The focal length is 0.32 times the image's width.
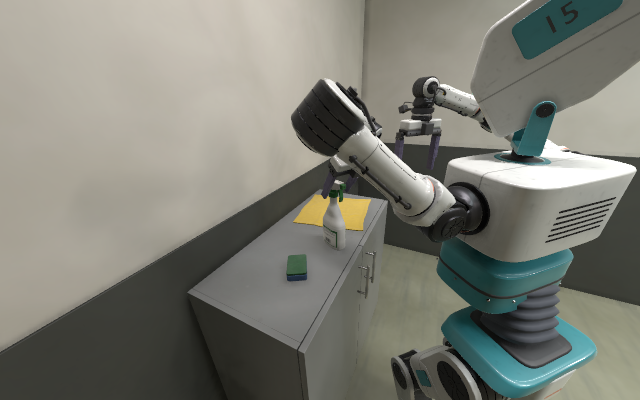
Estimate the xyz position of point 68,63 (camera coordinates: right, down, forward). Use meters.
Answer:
(-0.460, -0.249, 0.417)

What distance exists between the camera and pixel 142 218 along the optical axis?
0.569 meters

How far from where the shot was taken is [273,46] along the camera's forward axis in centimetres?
87.6

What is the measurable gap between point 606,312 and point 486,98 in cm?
211.2

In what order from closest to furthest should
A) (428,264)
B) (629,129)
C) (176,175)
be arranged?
(176,175), (629,129), (428,264)

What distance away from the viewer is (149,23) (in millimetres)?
516

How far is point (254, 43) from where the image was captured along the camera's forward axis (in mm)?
791

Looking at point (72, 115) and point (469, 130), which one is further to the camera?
point (469, 130)

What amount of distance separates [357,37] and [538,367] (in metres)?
1.864

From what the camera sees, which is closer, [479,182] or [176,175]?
[479,182]

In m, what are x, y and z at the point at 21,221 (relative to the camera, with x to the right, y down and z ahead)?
(-0.522, 0.038, 0.399)

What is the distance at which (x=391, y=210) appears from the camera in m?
2.117

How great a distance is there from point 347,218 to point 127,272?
79.7cm

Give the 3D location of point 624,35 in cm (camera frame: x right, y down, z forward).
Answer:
(49.5, -26.7, 37.1)

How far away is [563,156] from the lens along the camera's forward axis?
53.0 centimetres

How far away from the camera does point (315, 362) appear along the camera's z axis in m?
0.610

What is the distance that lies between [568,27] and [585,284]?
2156 millimetres

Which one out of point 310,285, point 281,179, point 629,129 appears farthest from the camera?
point 629,129

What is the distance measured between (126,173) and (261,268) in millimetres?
467

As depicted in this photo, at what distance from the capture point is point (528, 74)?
0.442 m

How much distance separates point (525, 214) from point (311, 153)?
1.008m

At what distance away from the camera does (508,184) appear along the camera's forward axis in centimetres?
40.6

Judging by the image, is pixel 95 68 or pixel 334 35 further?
pixel 334 35
